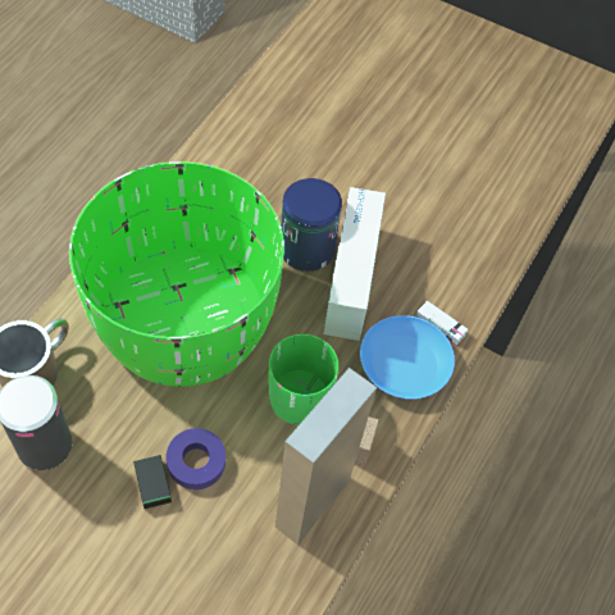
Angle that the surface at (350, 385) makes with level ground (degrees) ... 0°
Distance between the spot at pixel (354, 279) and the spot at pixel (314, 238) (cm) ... 7.6 cm
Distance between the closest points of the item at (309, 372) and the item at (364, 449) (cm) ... 0.9 cm
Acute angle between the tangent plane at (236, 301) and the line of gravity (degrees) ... 90°
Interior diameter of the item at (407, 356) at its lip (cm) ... 11.2 cm
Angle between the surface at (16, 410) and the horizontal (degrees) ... 0°
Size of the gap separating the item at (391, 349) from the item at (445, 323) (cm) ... 0.9 cm
